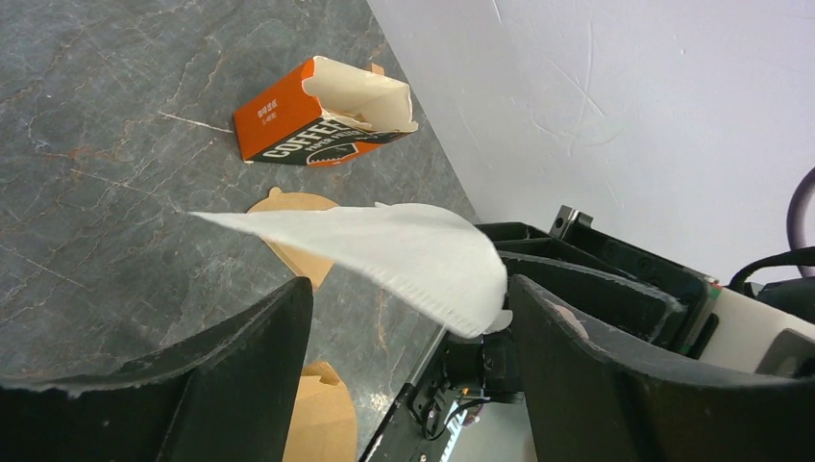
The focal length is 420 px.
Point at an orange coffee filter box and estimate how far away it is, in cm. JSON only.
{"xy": [315, 124], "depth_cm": 36.4}
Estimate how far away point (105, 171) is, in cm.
33.2
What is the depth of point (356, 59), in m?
0.596
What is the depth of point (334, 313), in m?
0.481
